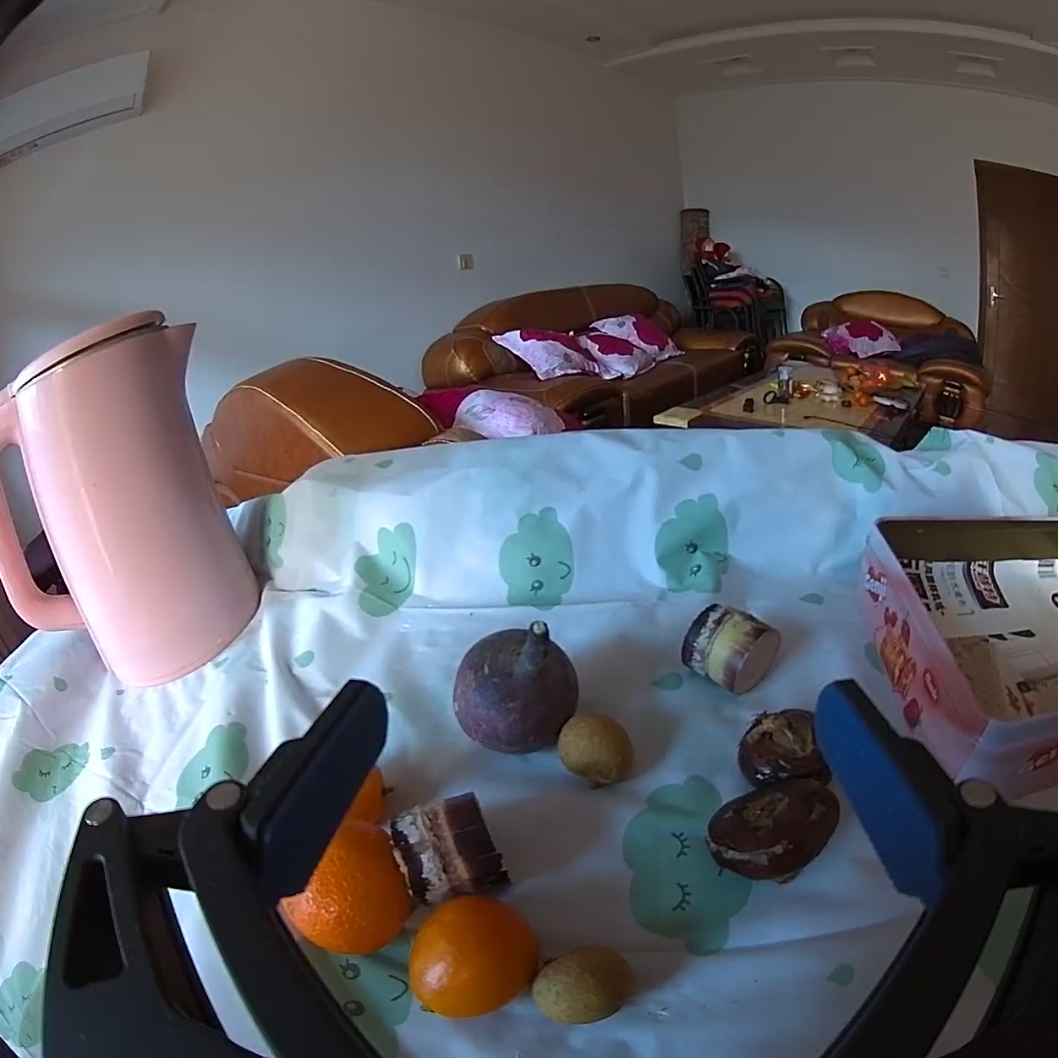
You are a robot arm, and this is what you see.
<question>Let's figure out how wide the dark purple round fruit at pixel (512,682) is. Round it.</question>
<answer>5cm.</answer>
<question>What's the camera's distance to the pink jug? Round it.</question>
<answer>22cm.</answer>
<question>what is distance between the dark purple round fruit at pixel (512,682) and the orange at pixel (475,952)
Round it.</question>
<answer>10cm.</answer>
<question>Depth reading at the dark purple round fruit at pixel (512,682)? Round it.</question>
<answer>18cm.</answer>
